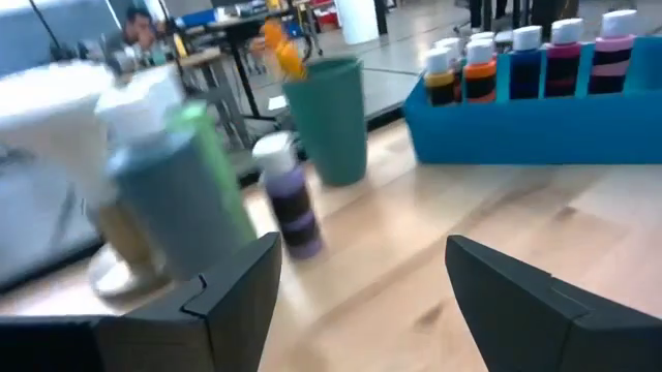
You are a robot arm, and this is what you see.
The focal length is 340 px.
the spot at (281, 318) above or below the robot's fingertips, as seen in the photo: Below.
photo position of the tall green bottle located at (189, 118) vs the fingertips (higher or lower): Higher.
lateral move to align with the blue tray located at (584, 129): Right by 8.1 in.
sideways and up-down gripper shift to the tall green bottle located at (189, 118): Left by 4.1 in and up by 1.0 in.
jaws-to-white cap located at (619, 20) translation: Right by 11.2 in, up by 4.1 in and forward by 11.4 in.
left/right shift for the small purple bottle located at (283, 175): Left by 1.9 in.
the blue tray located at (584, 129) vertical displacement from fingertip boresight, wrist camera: Up by 0.2 in.
